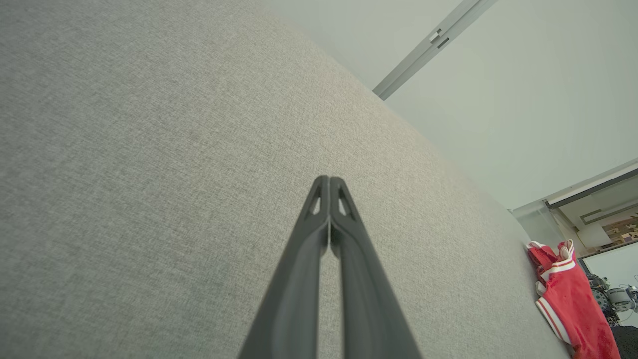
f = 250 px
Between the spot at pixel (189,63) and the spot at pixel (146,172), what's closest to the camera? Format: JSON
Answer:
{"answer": "spot at pixel (146,172)"}
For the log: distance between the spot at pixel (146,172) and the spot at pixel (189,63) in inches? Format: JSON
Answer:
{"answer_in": 4.4}
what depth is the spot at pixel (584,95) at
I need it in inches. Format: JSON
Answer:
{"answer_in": 27.8}
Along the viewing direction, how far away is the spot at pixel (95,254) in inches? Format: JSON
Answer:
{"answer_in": 4.6}
